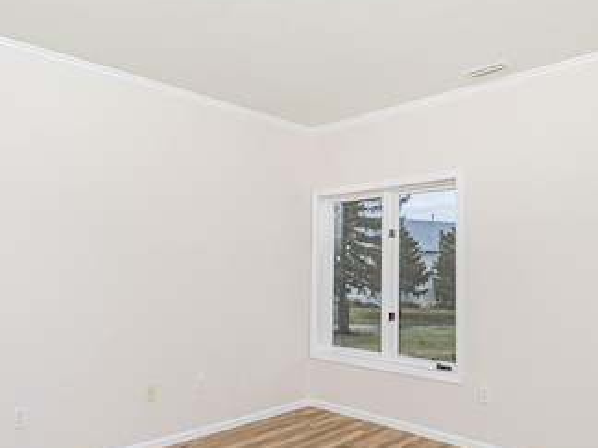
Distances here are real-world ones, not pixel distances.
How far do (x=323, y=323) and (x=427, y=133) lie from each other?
6.55ft

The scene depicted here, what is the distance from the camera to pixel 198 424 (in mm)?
3762

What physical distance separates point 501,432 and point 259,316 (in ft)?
6.86

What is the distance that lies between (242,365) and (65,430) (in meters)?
1.35

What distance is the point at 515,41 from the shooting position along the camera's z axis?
2866 mm

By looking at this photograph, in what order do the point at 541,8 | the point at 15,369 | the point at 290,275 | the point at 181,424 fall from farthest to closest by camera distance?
the point at 290,275, the point at 181,424, the point at 15,369, the point at 541,8

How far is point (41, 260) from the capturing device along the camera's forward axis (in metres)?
3.15

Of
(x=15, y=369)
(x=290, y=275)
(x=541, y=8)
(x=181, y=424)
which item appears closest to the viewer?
(x=541, y=8)

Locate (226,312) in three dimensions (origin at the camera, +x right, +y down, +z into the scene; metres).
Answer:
(-0.57, 0.72, 4.01)

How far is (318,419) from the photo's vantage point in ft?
13.6

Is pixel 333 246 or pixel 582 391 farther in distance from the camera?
pixel 333 246

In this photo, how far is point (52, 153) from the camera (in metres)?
3.25

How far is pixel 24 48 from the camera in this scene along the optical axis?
3172 millimetres

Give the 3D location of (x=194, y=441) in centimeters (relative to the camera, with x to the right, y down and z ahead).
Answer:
(-76, 162, 366)

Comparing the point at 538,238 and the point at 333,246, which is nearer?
the point at 538,238

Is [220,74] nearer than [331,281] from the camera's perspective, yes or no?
Yes

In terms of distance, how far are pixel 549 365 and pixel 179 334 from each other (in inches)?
101

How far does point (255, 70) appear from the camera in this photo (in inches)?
135

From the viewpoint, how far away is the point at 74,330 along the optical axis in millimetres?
3237

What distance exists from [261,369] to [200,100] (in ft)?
7.38

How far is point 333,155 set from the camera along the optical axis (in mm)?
4613

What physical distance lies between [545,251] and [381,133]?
5.62 ft

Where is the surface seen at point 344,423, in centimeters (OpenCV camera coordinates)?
(39, 167, 403)
